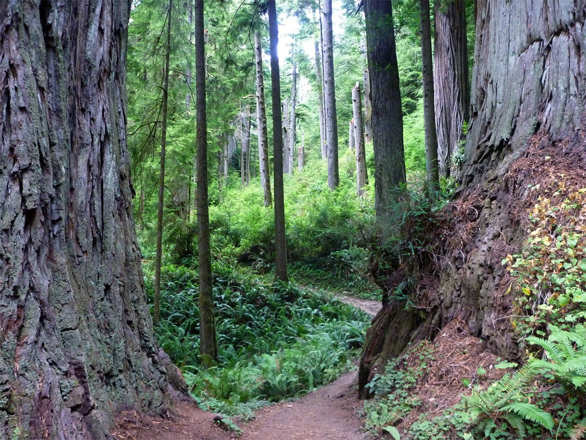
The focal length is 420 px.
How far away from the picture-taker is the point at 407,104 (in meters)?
29.6

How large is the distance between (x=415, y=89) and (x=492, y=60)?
23.9m

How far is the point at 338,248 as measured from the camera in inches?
666

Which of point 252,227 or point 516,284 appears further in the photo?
point 252,227

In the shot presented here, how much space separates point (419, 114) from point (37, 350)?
26.4 meters

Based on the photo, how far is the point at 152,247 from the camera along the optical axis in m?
14.3

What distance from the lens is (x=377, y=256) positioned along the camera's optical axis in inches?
237

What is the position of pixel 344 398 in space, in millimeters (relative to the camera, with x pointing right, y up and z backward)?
(775, -2692, -6375)

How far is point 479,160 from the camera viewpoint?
5496mm

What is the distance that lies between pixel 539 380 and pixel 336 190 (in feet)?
55.2

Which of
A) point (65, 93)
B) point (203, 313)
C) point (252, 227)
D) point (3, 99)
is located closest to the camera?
point (3, 99)

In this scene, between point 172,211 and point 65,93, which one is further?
point 172,211

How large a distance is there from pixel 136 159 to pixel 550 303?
32.1ft

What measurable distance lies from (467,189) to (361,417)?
3.17 m

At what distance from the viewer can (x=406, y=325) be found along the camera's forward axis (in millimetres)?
5633

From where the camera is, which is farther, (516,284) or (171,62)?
(171,62)

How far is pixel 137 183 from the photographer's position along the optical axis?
11.7 m

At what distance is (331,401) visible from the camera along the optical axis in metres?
6.51

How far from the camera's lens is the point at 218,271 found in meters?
14.6

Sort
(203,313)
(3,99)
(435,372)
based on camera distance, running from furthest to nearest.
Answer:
(203,313)
(435,372)
(3,99)

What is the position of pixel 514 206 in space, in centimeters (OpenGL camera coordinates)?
(241, 14, -459)

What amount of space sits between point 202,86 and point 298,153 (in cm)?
4381

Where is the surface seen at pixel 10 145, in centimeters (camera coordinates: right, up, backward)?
(-159, 42, -237)
